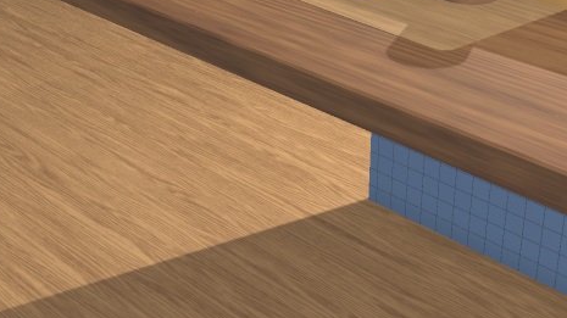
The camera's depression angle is 27°.
